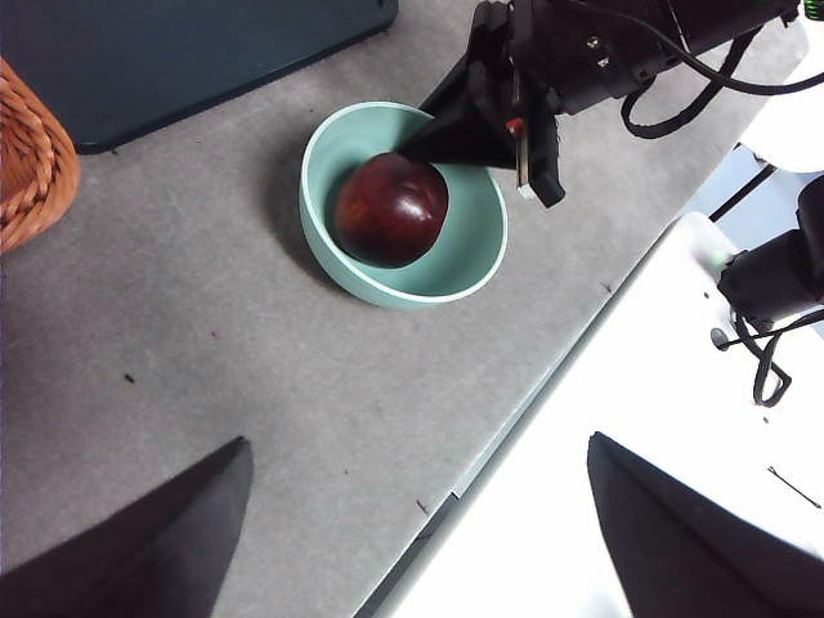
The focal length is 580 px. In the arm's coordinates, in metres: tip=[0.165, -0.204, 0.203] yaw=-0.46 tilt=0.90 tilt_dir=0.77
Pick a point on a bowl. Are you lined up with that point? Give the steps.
Bowl: at (465, 256)
Where the gripper would land if lowered vertically: (273, 539)
Error right in the picture ≈ 0.087 m
Error up in the picture ≈ 0.154 m
Picture right, in the arm's axes = (cos(yaw), sin(yaw)) = (cos(-0.46), sin(-0.46)) = (0.896, -0.444)
Picture up, in the arm's axes = (-sin(yaw), cos(yaw)) = (0.444, 0.896)
Move = error right × picture right + error up × picture up = 0.087 × (0.896, -0.444) + 0.154 × (0.444, 0.896) = (0.146, 0.099) m
Target = tip + move = (0.165, -0.204) + (0.146, 0.099) = (0.311, -0.105) m
Length of the move = √(0.146² + 0.099²) = 0.176 m
Lined up (within 0.02 m)? 0.176 ≥ 0.02, so no
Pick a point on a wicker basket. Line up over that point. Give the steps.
Wicker basket: at (39, 164)
Where the gripper would land if lowered vertically: (273, 539)
Error right in the picture ≈ -0.117 m
Error up in the picture ≈ 0.126 m
Picture right, in the arm's axes = (cos(yaw), sin(yaw)) = (cos(-0.46), sin(-0.46)) = (0.896, -0.444)
Picture up, in the arm's axes = (-sin(yaw), cos(yaw)) = (0.444, 0.896)
Move = error right × picture right + error up × picture up = -0.117 × (0.896, -0.444) + 0.126 × (0.444, 0.896) = (-0.049, 0.165) m
Target = tip + move = (0.165, -0.204) + (-0.049, 0.165) = (0.116, -0.039) m
Length of the move = √((-0.049)² + 0.165²) = 0.172 m
Lined up before moving (within 0.02 m)? 0.172 ≥ 0.02, so no
